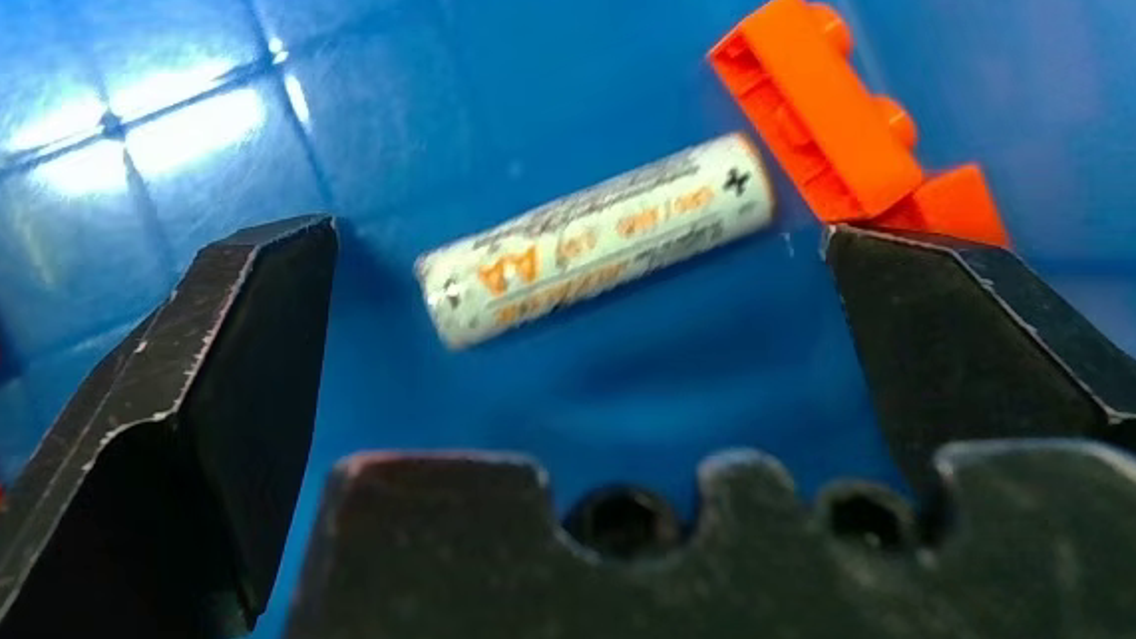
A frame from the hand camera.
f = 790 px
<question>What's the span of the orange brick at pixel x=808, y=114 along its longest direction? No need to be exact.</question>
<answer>Around 1 inch</answer>
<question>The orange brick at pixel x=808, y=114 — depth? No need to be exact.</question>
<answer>Around 4 inches</answer>
